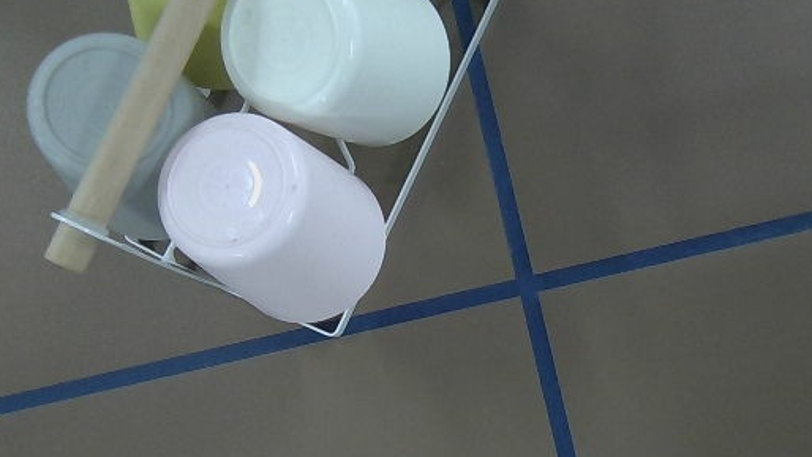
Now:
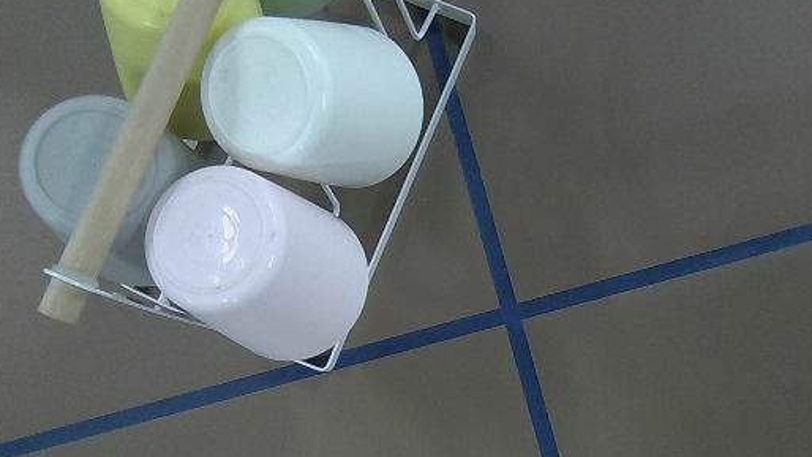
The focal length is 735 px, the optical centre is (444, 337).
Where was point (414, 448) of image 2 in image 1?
[422, 418]
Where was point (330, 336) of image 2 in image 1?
[342, 299]
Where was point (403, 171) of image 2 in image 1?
[423, 132]
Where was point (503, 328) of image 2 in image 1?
[518, 299]
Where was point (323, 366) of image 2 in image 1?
[332, 331]
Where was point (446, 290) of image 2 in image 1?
[461, 258]
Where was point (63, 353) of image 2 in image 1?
[64, 307]
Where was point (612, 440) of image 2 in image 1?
[624, 418]
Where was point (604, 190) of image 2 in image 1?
[628, 161]
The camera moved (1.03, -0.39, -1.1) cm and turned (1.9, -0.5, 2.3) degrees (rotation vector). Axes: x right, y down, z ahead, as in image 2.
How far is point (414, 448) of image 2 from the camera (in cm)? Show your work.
Same point in image 1: (422, 418)
Lens distortion: small
Without the rotation = (422, 418) rotated by (-1.9, 0.5, -2.3) degrees = (432, 443)
Shift in x = 432 - 414 = 18 px
Pixels from centre = 432 - 444 = -12 px
Depth = (focal length * move right - pixels from centre * move ahead) / shift = (735 * 1.03 - (-12) * (-1.1)) / 18 = (757.05 - 13.2) / 18 = 743.85 / 18 = 41.3 cm
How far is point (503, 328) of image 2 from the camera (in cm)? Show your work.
Same point in image 1: (518, 299)
Lens distortion: small
Without the rotation = (518, 299) rotated by (-1.9, 0.5, -2.3) degrees = (523, 320)
Shift in x = 523 - 503 = 20 px
Pixels from centre = 523 - 444 = 79 px
Depth = (focal length * move right - pixels from centre * move ahead) / shift = (735 * 1.03 - 79 * (-1.1)) / 20 = (757.05 - (-86.9)) / 20 = 843.95 / 20 = 42.2 cm
